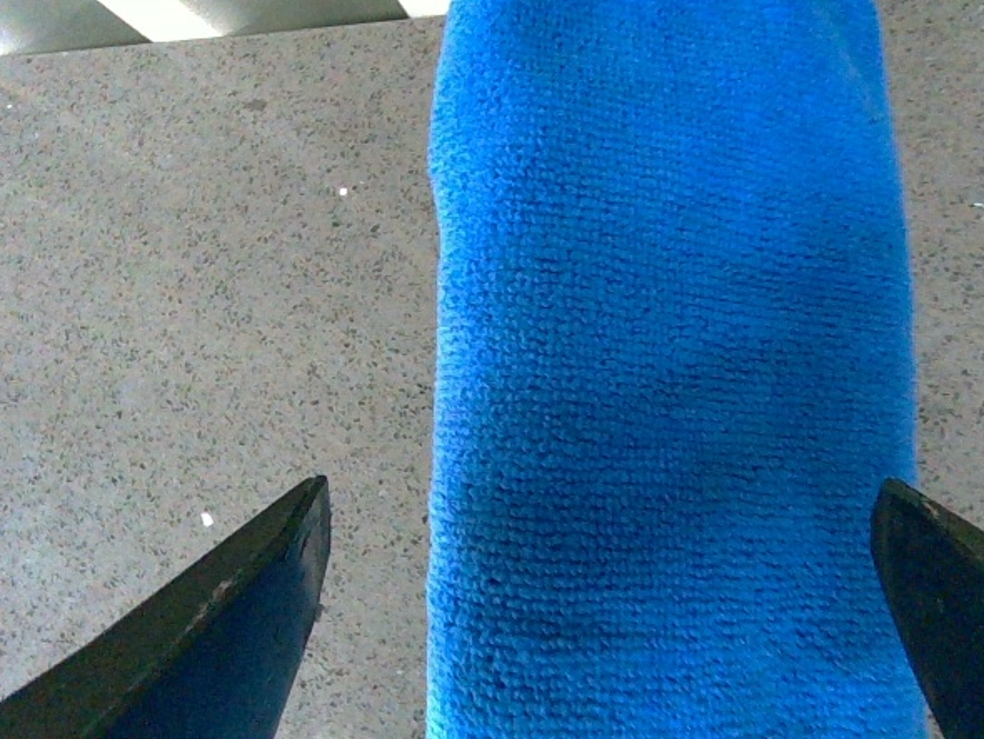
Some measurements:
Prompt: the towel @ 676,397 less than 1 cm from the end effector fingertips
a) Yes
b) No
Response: b)

